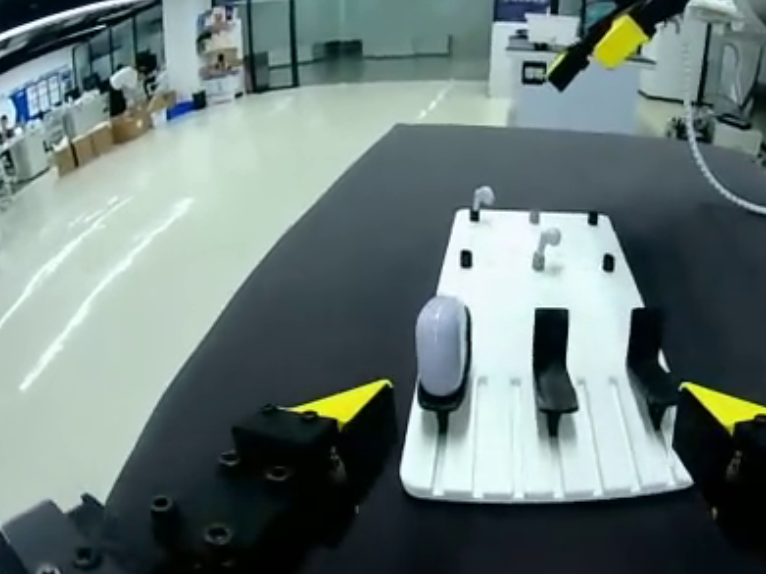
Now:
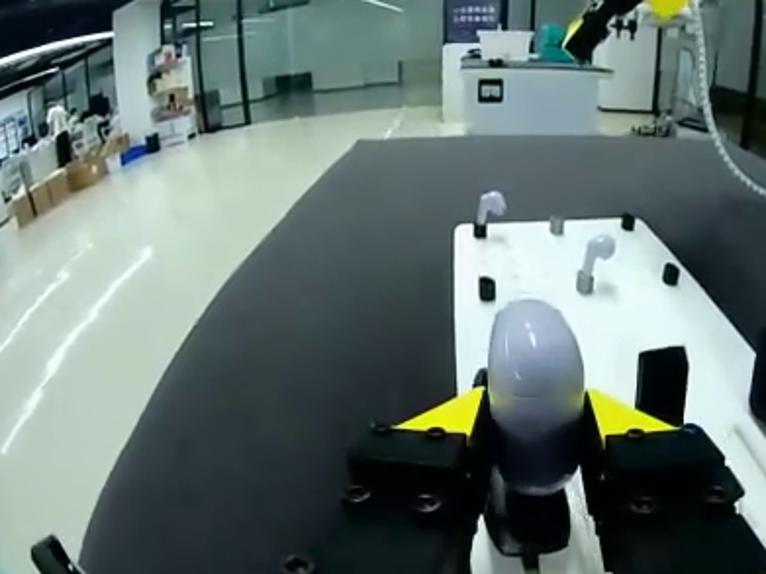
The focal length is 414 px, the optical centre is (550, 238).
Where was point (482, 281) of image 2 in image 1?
[463, 253]
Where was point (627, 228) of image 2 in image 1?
[592, 222]
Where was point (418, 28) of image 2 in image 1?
[470, 2]
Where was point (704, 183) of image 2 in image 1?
[689, 187]
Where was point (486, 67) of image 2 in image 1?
[531, 50]
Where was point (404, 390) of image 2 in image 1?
[396, 321]
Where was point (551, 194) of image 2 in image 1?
[548, 187]
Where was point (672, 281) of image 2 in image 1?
[609, 268]
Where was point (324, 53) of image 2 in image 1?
[375, 22]
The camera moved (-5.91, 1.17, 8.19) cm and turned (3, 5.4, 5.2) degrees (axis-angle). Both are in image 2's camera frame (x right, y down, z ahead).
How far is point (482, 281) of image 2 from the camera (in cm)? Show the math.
In image 1: (463, 253)
Lens distortion: small
Corrected for the turn = (463, 253) rotated by (-3, -5.4, -5.2) degrees = (424, 285)
Parallax in x = 424 − 482 = -58 px
Pixels from centre = 424 − 550 = -126 px
Depth = (focal length × move right − pixels from centre × move ahead) ÷ parallax = (414 × (-5.91) − (-126) × 8.19) ÷ (-58) = (-2446.74 − (-1031.94)) ÷ (-58) = -1414.8 ÷ (-58) = 24.4 cm
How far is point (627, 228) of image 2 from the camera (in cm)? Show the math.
In image 1: (592, 222)
Lens distortion: small
Corrected for the turn = (592, 222) rotated by (-3, -5.4, -5.2) degrees = (552, 242)
Parallax in x = 552 − 627 = -75 px
Pixels from centre = 552 − 550 = 2 px
Depth = (focal length × move right − pixels from centre × move ahead) ÷ parallax = (414 × (-5.91) − 2 × 8.19) ÷ (-75) = (-2446.74 − 16.38) ÷ (-75) = -2463.12 ÷ (-75) = 32.8 cm
